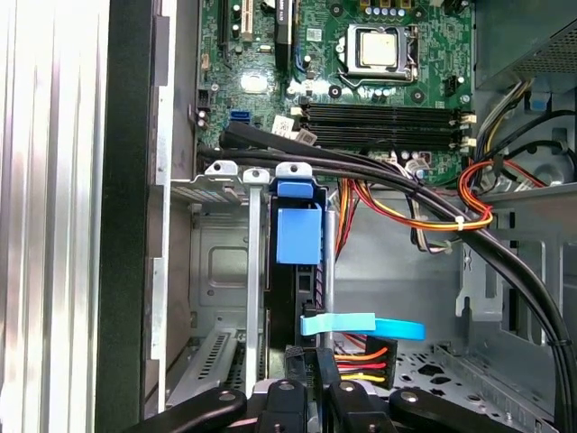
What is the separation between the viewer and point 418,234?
26.9 cm

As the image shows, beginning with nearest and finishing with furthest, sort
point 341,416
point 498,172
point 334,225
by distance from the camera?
point 341,416 < point 334,225 < point 498,172

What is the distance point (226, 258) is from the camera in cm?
31.9

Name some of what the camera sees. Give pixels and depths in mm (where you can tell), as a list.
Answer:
- drive cage [221,270]: 319 mm
- motherboard [361,62]: 312 mm
- disk [296,270]: 173 mm
- blue data cable [361,327]

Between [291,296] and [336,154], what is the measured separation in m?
0.113

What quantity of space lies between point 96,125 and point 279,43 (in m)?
0.186

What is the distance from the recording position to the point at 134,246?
0.149 m

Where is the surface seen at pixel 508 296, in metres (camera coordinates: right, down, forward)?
(0.205, 0.070, 0.330)

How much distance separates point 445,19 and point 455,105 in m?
0.080

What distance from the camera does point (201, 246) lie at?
12.52 inches

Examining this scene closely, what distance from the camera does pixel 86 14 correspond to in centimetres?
32.4

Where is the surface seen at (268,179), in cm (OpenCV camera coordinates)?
(-1.0, -1.9, 16.8)

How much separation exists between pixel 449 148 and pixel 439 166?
0.017m

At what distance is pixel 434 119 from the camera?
1.024ft

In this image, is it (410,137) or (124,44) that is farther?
(410,137)

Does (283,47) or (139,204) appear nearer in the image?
(139,204)

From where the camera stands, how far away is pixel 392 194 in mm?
328

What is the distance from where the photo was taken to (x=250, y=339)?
0.171 meters
